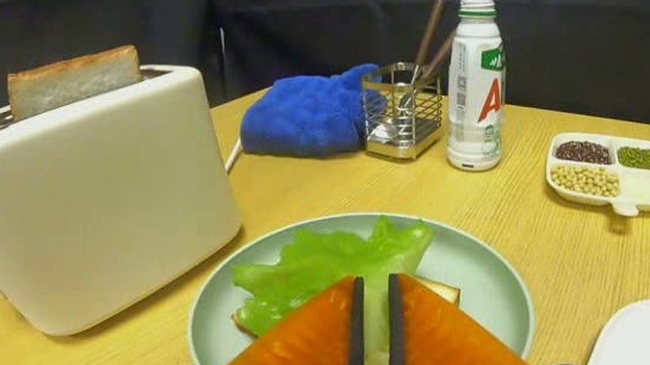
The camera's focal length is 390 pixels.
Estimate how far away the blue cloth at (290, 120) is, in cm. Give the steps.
True size ~ 16.1 cm
Opposite edges: (240, 129), (363, 107)
Apparent size = sqrt((363 - 240)**2 + (129 - 107)**2) = 125 px
Depth = focal length * true size / apparent size = 390 * 16.1 / 125 = 50.2 cm
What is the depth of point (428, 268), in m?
0.260
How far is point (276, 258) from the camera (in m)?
0.266
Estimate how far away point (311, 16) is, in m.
0.823
